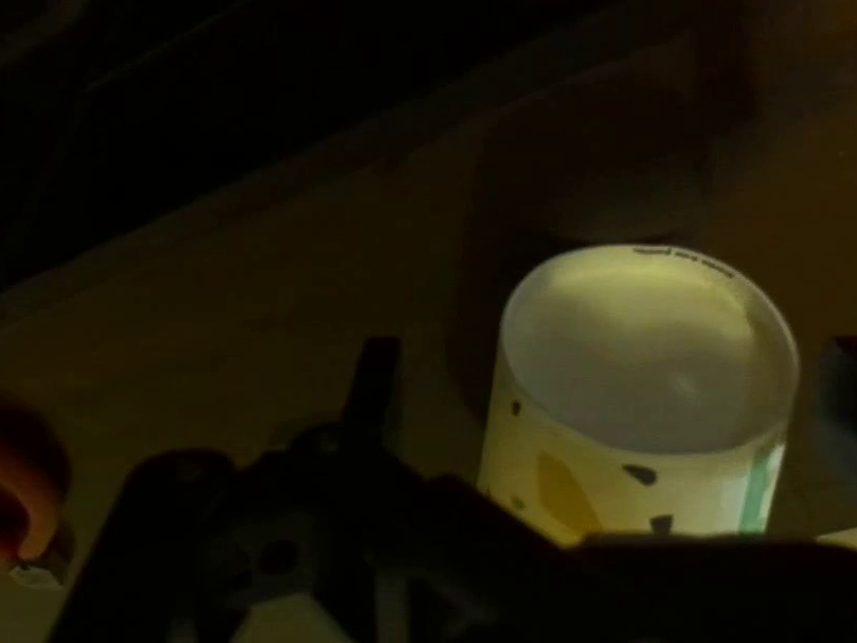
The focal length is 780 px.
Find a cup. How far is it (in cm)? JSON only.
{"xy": [648, 357], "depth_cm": 15.9}
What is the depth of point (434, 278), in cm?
18.3
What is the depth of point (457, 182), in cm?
16.0
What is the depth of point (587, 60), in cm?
13.8
